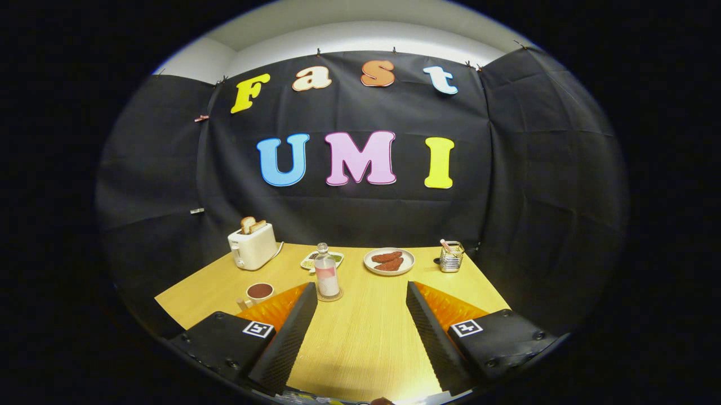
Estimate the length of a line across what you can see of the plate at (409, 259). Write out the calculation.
True span ≈ 20.1 cm
Edge pixels: (364, 261), (414, 261)
Apparent span = 414 - 364 = 50 px
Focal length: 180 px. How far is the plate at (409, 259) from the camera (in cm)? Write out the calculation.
Depth = focal length × true span / apparent span = 180 × 20.1 / 50 = 72.4 cm
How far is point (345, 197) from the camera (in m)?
0.96
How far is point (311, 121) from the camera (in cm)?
87.6
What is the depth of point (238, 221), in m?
1.00
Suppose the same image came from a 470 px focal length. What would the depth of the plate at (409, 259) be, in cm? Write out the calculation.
Depth = focal length × true span / apparent span = 470 × 20.1 / 50 = 188.9 cm
